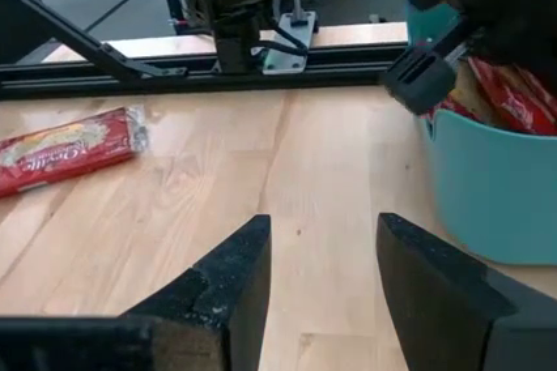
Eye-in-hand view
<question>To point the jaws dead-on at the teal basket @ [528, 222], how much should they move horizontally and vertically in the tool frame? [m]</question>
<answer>right 0.130 metres, down 0.064 metres</answer>
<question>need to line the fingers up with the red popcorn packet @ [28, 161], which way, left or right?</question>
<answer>left</answer>
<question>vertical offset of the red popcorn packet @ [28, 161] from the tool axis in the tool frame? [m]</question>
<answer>down 0.096 metres</answer>
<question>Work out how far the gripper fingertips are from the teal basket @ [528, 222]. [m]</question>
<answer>approx. 0.186 metres</answer>
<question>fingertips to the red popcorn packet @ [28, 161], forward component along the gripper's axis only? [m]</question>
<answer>approx. 0.297 metres</answer>
